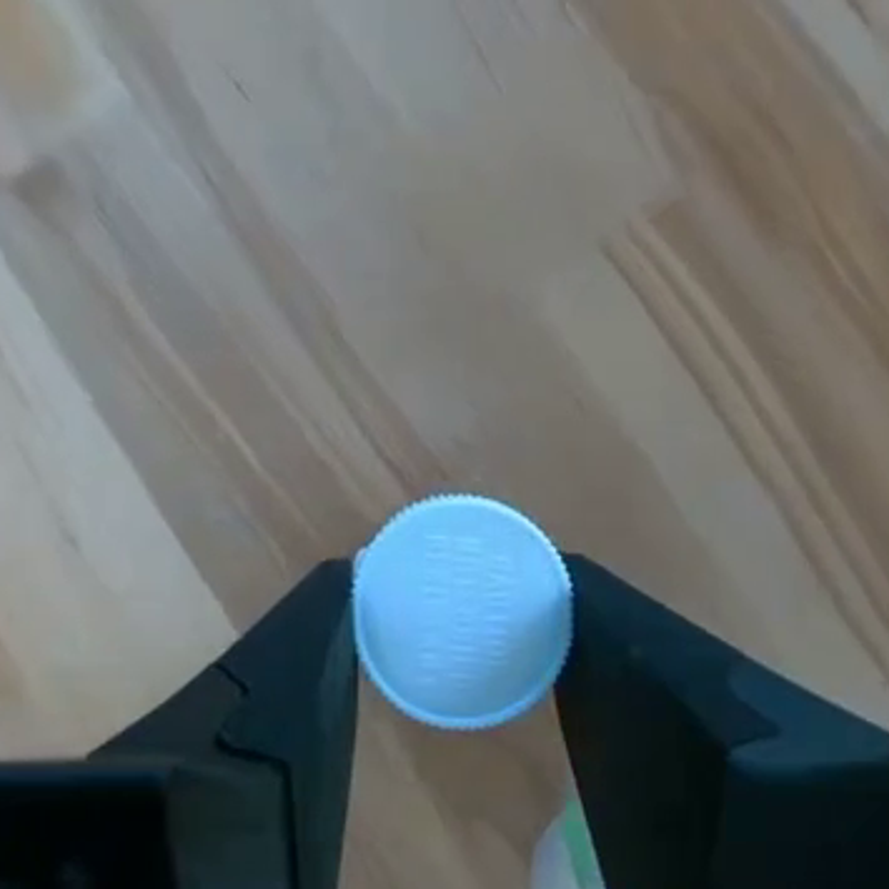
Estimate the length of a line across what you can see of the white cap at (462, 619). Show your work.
Real span: about 2.6 cm
Opposite edges: (462, 497), (462, 729)
Apparent span = 729 - 497 = 232 px
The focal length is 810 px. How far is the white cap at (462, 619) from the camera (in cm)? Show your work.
Depth = focal length * real span / apparent span = 810 * 2.6 / 232 = 9.1 cm
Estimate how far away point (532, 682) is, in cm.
9.2
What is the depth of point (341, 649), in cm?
8.3
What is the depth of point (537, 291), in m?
0.168
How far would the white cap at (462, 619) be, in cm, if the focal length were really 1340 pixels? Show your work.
Depth = focal length * real span / apparent span = 1340 * 2.6 / 232 = 15.0 cm
